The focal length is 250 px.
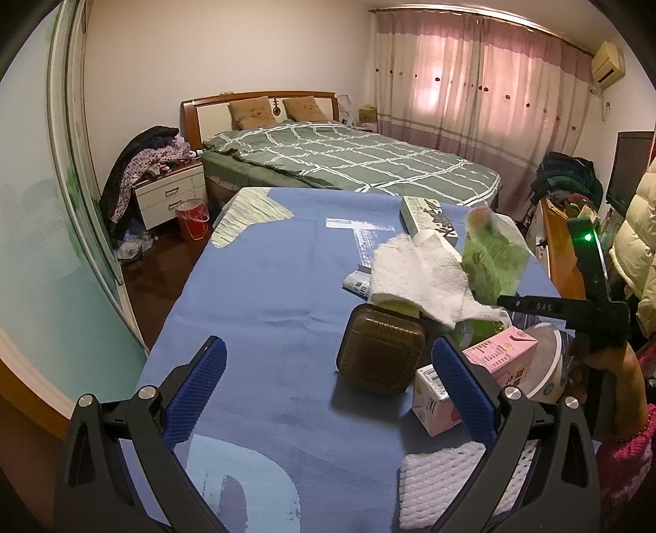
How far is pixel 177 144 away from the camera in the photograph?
5.094 ft

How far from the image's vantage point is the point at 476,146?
2.36 metres

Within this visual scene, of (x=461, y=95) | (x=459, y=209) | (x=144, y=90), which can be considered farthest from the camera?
(x=461, y=95)

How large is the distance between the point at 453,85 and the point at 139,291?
3736 millimetres

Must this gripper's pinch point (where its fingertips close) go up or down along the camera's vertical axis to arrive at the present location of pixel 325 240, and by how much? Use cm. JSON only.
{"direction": "up", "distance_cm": 8.1}

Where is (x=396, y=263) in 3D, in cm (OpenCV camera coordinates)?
(7.1, -0.7, 24.7)

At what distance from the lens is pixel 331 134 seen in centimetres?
221.8

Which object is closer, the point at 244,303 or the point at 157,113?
the point at 244,303

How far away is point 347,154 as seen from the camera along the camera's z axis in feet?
5.26

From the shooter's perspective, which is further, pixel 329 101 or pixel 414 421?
pixel 329 101

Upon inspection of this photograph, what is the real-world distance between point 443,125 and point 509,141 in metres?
0.86

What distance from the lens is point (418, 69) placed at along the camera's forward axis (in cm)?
230.3

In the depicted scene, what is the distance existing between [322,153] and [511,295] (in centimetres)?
161.5

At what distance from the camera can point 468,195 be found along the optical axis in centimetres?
114.0

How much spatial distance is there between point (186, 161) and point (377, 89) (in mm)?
2751

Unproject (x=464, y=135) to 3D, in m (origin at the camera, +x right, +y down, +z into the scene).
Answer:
(1.683, -1.628, 2.382)

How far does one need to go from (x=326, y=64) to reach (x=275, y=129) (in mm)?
1397

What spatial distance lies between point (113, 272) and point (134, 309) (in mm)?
307

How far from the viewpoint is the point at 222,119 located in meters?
1.87

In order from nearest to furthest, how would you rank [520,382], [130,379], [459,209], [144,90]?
[520,382] < [459,209] < [130,379] < [144,90]

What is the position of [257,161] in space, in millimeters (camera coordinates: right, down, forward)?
(-418, -675, 1418)

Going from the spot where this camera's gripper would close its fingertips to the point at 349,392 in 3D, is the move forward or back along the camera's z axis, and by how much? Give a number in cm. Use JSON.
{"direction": "forward", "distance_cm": 7.2}

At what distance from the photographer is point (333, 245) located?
1.238ft

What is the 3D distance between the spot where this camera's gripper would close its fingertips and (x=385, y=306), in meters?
0.10

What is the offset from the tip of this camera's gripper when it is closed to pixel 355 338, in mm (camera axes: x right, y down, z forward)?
(23, 17, 56)

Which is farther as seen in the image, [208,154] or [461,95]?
[461,95]

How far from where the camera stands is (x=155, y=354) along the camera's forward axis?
210 mm
